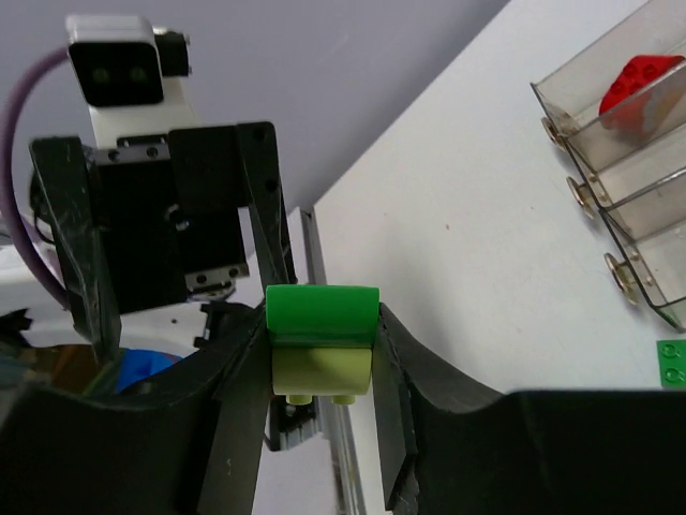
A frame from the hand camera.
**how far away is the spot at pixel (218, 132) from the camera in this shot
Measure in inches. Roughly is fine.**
About 10 inches.

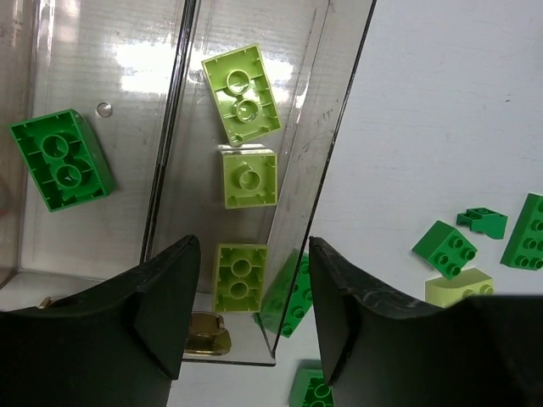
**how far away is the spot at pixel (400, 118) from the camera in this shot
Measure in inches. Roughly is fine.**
About 9 inches.

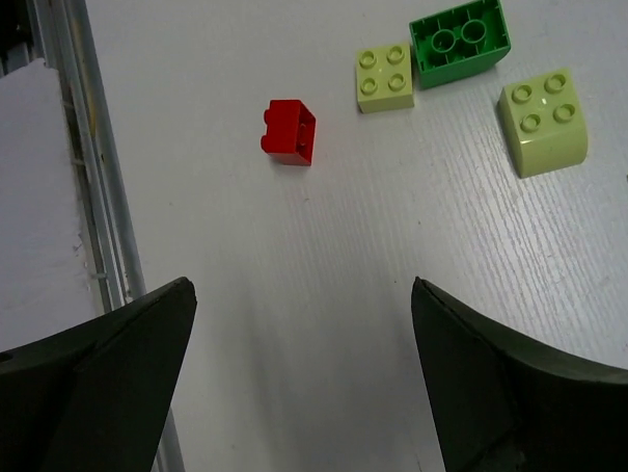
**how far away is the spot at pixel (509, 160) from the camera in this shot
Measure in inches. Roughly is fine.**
About 9 inches.

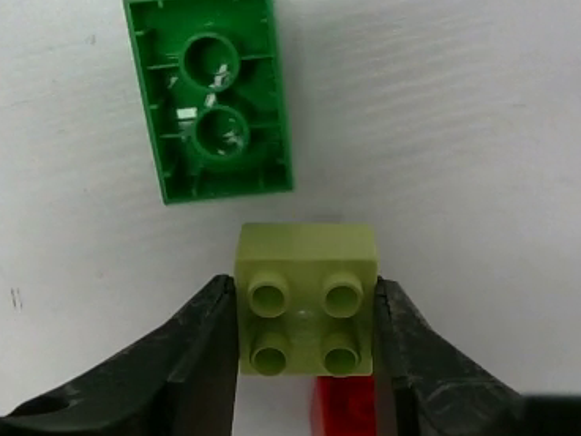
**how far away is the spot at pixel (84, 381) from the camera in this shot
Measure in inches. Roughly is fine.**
About 3 inches.

